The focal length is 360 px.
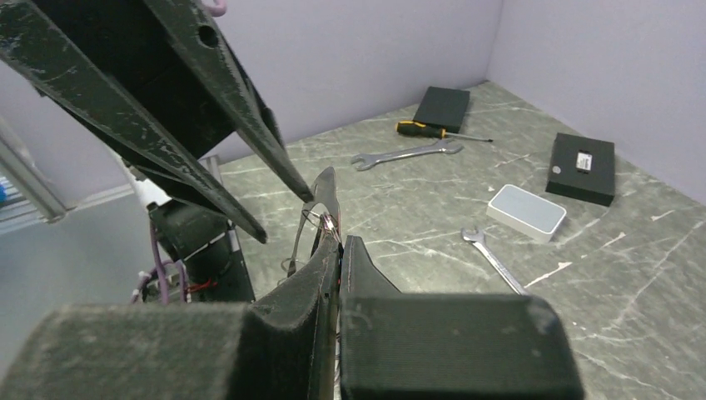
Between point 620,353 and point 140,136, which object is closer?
point 140,136

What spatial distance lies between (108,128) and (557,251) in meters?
0.57

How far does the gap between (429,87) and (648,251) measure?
0.55m

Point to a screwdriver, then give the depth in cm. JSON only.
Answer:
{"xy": [416, 128], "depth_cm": 75.8}

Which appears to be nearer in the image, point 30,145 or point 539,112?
point 30,145

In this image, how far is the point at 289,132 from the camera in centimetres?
79.6

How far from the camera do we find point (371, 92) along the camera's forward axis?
32.63 inches

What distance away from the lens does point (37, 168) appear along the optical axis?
62.4 centimetres

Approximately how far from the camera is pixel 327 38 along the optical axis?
2.314 ft

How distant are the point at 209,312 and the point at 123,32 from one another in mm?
167

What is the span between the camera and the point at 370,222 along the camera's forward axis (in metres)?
0.60

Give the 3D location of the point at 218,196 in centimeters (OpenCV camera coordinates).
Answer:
(-6.0, -0.1, 15.2)

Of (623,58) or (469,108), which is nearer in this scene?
(623,58)

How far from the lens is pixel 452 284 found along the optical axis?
507 millimetres

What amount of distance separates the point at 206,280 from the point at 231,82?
1.424 feet

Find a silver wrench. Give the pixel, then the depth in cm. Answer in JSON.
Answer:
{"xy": [408, 153], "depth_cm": 72.4}

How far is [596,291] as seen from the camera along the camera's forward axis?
0.48 metres

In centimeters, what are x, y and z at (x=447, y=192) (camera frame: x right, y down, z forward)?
(15.6, -1.1, 64.2)

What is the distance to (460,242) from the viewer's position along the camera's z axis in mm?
561
